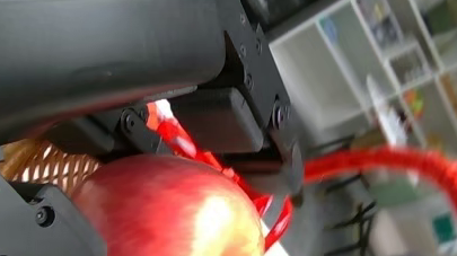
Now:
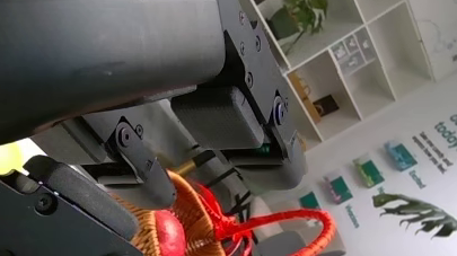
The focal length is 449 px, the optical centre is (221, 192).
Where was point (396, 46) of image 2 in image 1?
out of view
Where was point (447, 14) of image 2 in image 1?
out of view
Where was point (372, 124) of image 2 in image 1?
out of view
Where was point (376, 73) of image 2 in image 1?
out of view
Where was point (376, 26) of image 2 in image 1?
out of view
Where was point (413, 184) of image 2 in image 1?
out of view
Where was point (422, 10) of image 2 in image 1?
out of view
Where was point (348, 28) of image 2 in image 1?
out of view
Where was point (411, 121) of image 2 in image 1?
out of view
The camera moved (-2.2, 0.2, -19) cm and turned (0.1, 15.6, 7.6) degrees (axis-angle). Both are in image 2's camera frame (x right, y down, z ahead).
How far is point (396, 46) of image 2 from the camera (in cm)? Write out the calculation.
Match in image 1: out of view, so can't triangulate
Estimated depth ≈ 383.8 cm
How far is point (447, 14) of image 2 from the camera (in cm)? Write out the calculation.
Match in image 1: out of view, so can't triangulate
Estimated depth ≈ 350.3 cm
